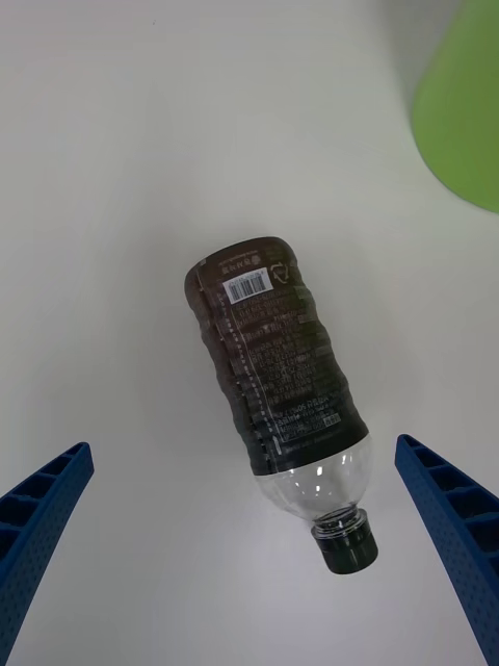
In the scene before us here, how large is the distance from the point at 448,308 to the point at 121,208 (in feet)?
0.793

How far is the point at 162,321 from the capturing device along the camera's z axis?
0.911 ft

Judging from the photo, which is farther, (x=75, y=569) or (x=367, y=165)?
(x=367, y=165)

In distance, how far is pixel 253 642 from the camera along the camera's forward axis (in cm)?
24.6

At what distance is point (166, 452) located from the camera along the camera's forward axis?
26.2 centimetres

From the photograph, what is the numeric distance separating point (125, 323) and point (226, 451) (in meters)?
0.109

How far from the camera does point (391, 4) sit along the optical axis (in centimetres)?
32.2

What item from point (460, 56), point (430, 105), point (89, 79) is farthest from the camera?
point (89, 79)

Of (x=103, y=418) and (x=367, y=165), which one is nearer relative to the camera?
(x=103, y=418)

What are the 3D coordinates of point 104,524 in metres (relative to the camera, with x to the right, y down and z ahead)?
(-0.090, 0.119, 0.255)

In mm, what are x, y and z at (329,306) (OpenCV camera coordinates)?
(55, -20, 281)

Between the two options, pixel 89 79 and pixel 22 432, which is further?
pixel 89 79

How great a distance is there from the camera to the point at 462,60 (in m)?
0.234

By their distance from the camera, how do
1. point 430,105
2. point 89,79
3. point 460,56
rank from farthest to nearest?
point 89,79, point 430,105, point 460,56

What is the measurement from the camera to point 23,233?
28.9 centimetres

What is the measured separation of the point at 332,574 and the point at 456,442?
0.381ft

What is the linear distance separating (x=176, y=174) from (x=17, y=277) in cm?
13.4

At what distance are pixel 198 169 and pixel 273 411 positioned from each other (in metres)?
0.192

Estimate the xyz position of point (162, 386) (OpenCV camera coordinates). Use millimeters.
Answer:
(-56, 34, 269)

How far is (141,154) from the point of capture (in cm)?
30.0

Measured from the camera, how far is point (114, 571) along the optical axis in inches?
9.88

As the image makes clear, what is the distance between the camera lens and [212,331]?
0.218 m

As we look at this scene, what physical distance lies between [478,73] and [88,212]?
0.258 metres
